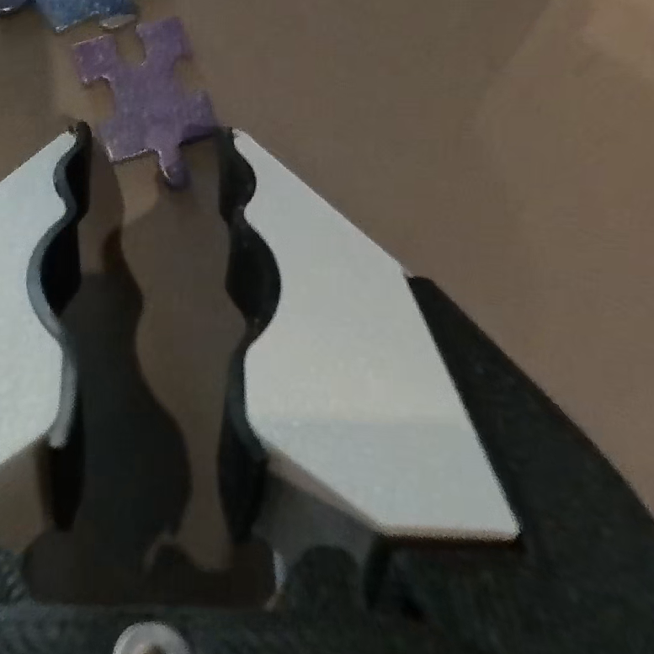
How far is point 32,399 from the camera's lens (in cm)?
7.2

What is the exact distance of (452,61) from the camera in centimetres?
16.5

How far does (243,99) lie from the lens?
15.2cm

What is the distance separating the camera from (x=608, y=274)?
169mm
